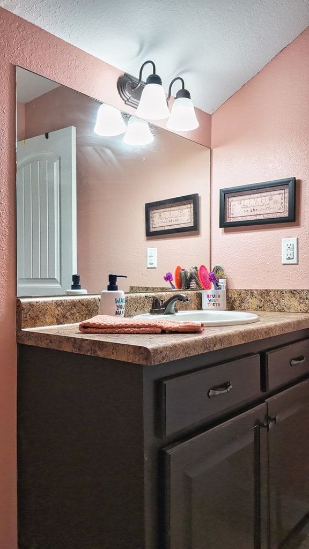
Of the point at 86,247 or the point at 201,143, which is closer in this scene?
the point at 86,247

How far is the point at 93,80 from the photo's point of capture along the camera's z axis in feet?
4.75

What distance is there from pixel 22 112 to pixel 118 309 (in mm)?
673

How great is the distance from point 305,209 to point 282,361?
0.72 metres

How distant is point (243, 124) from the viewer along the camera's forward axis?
189cm

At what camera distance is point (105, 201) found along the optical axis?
1516 mm

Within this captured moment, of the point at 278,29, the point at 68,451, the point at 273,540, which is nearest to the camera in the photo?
the point at 68,451

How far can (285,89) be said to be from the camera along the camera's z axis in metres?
1.74

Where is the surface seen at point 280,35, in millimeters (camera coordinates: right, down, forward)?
(524, -997, 1655)

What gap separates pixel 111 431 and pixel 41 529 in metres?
0.49

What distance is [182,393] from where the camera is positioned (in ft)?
2.89

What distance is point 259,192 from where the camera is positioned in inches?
71.7

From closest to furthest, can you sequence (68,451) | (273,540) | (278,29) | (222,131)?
(68,451), (273,540), (278,29), (222,131)

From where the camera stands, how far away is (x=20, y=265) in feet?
3.92

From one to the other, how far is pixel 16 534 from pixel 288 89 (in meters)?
1.95

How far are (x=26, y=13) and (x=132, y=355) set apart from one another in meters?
1.08

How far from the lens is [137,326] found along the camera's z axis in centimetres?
102

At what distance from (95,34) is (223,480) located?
1446mm

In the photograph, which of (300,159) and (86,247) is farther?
(300,159)

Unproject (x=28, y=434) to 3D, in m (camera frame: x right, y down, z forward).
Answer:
(-0.37, 0.47, 1.17)

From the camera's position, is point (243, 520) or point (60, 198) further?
point (60, 198)

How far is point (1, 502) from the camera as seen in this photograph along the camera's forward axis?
1155mm

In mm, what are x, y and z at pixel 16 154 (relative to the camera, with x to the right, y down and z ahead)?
(-412, -361, 1191)
